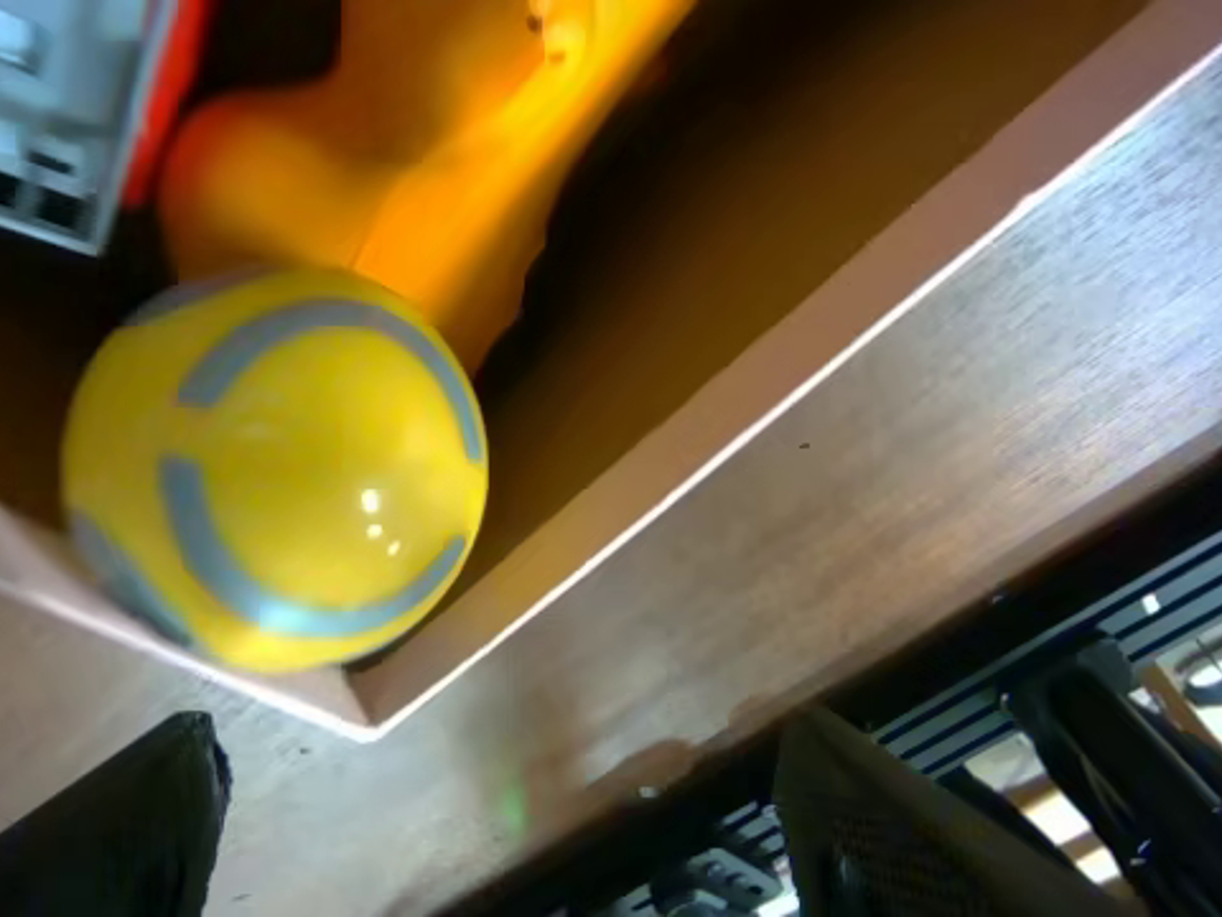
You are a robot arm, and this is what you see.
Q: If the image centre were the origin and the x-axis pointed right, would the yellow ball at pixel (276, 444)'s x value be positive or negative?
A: Negative
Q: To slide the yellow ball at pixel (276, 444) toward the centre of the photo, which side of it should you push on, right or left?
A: Left
